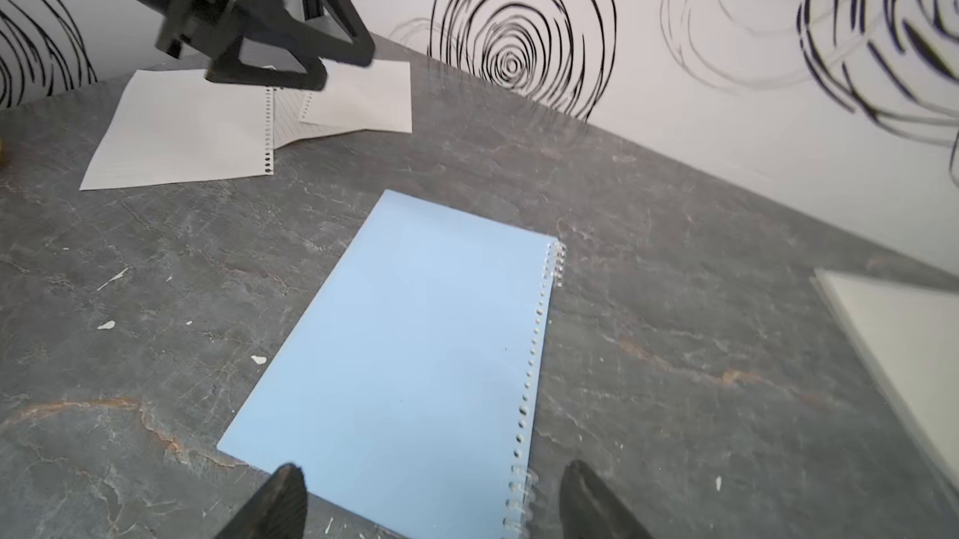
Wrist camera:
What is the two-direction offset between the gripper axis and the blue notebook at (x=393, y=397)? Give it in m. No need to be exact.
0.03 m left and 0.11 m down
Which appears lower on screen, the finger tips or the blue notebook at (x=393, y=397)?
the finger tips
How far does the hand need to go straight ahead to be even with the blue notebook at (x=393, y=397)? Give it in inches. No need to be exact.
5 in
